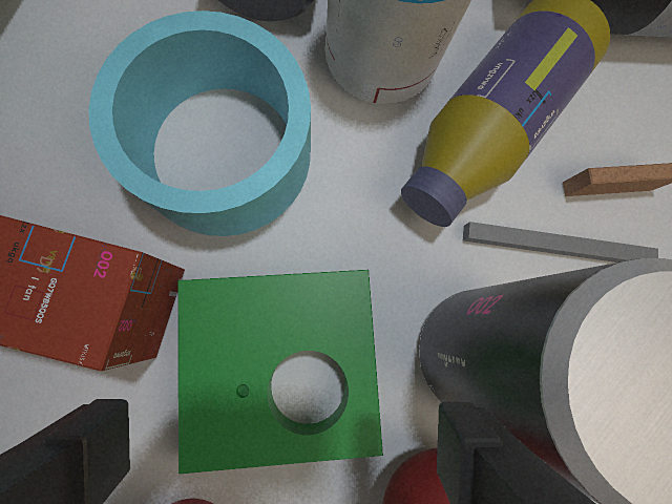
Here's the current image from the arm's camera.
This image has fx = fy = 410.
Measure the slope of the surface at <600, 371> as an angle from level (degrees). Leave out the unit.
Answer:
0
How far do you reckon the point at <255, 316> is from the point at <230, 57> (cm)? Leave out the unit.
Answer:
12.9
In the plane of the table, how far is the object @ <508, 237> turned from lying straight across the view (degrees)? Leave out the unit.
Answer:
7
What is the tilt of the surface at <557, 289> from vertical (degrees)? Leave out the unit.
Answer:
0
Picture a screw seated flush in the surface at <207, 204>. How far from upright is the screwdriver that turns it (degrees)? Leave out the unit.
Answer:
0
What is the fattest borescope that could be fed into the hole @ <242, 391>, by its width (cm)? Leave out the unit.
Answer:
0.6
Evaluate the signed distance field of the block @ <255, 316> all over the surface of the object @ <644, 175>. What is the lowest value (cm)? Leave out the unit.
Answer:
12.5
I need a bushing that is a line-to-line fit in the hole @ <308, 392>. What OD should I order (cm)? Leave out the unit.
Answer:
3.8
